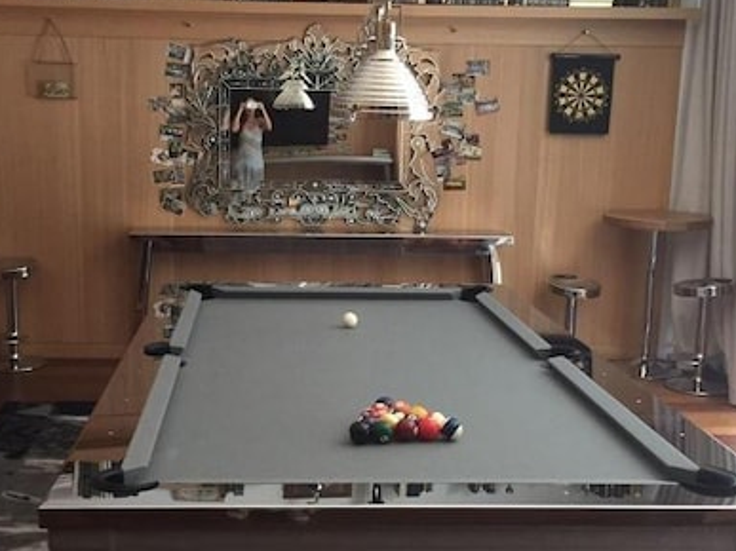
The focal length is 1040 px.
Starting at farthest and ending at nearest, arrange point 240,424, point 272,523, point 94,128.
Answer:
1. point 94,128
2. point 240,424
3. point 272,523

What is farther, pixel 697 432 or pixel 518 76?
pixel 518 76

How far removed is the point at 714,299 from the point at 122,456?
14.8 ft

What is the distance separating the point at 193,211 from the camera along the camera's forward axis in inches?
236

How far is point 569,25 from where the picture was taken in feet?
19.9

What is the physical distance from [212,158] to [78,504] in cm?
424

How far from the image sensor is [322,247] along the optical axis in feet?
19.2

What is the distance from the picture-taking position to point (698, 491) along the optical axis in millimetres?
2024

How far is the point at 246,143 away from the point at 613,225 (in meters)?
2.19

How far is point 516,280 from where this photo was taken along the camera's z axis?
6305mm

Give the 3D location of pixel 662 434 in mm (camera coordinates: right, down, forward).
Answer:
(655, 354, 2348)

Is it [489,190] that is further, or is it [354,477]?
[489,190]

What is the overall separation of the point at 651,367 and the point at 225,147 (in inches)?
109

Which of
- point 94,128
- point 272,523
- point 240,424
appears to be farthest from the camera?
point 94,128

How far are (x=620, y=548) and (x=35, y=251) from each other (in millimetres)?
4693

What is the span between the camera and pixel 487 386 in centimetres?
275

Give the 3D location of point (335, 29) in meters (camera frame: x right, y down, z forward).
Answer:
(-0.19, -1.39, 5.92)

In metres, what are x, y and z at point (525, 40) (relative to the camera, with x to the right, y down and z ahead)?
(0.90, -1.35, 6.07)

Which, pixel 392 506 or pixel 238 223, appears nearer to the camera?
pixel 392 506

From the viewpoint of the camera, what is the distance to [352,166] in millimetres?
6024

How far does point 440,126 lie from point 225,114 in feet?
4.10

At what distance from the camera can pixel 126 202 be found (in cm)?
599

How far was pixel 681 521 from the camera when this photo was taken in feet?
6.43
